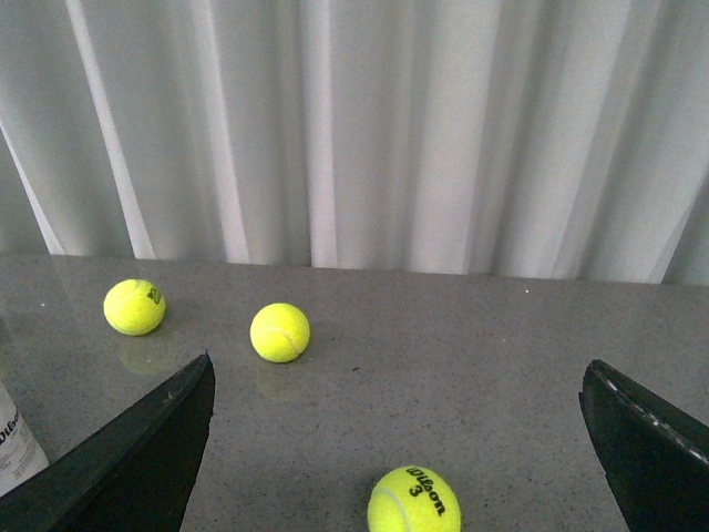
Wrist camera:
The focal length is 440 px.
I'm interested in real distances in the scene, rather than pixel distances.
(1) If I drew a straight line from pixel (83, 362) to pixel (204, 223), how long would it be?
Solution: Somewhere around 29.0 cm.
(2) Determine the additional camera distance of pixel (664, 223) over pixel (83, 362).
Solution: Around 13.3 cm, I think.
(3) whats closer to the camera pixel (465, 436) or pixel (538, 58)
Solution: The nearer one is pixel (465, 436).
